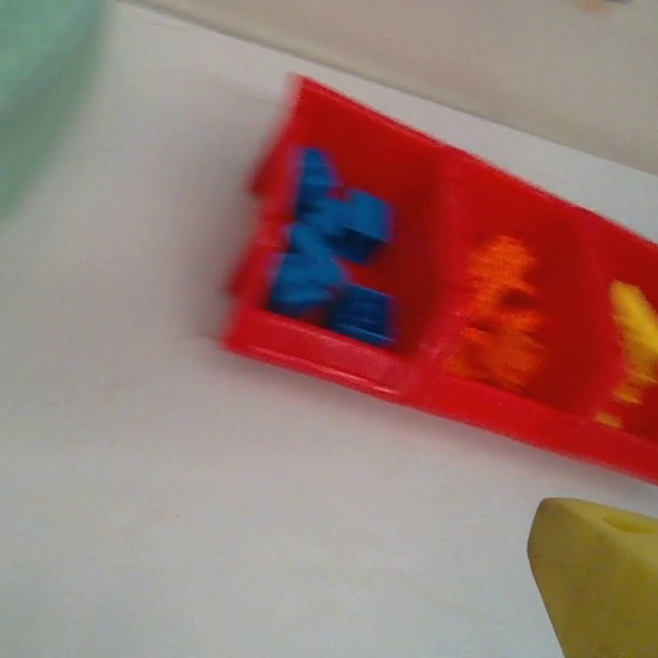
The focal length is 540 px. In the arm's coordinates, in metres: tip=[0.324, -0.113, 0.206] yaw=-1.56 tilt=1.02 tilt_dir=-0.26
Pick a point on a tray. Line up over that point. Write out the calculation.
Tray: at (361, 362)
Going straight down, the gripper lands at: (98, 593)
Offset right in the image: about 0.127 m
Offset up in the image: about 0.121 m
Image right, in the arm's axes = (cos(yaw), sin(yaw)) = (cos(-1.56), sin(-1.56)) = (0.011, -1.000)
Image up, in the arm's axes = (-sin(yaw), cos(yaw)) = (1.000, 0.011)
Move = offset right * image right + offset up * image up = 0.127 * (0.011, -1.000) + 0.121 * (1.000, 0.011) = (0.122, -0.126) m
New position = tip + move = (0.324, -0.113) + (0.122, -0.126) = (0.446, -0.239) m
Distance to move = sqrt(0.122^2 + (-0.126)^2) = 0.175 m
Lined up to begin with (within 0.02 m)? 0.175 >= 0.02, so no
